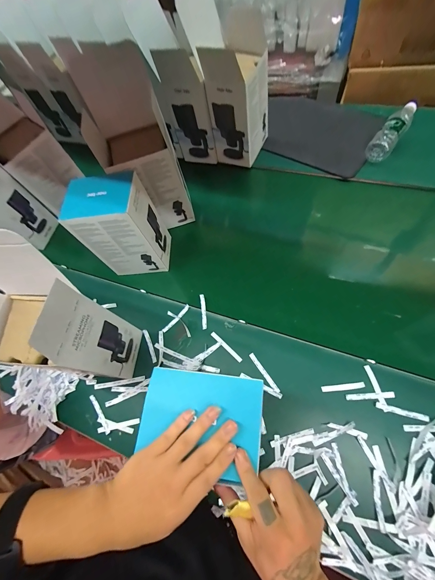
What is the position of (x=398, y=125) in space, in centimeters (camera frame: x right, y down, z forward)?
(49.6, -45.0, 68.8)

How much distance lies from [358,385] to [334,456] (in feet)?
0.459

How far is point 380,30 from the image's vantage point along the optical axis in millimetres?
729

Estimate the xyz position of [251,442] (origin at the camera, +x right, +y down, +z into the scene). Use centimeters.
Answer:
(4.0, 17.8, 28.2)

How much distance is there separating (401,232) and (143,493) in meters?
1.671

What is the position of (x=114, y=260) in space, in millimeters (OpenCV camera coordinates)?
(-262, -73, 640)

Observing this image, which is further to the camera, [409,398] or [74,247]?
[74,247]

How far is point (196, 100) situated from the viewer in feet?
2.173

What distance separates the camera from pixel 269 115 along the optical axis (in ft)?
2.891

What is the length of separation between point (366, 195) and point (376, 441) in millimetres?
1288

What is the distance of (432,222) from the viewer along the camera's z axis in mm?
1286

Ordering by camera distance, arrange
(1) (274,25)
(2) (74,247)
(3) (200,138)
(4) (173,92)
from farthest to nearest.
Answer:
(1) (274,25)
(2) (74,247)
(3) (200,138)
(4) (173,92)

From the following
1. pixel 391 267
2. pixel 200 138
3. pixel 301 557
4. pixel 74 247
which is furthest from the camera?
pixel 391 267

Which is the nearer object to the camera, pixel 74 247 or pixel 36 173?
pixel 36 173

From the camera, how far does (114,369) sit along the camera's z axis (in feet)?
1.620

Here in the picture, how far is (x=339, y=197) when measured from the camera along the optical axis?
1.355 m

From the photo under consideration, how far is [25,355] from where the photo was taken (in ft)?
1.296

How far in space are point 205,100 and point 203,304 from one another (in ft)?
1.723

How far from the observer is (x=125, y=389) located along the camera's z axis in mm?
563

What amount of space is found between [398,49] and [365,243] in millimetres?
943

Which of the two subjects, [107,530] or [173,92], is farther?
[173,92]

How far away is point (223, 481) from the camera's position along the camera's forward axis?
272mm

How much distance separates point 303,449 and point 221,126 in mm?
818
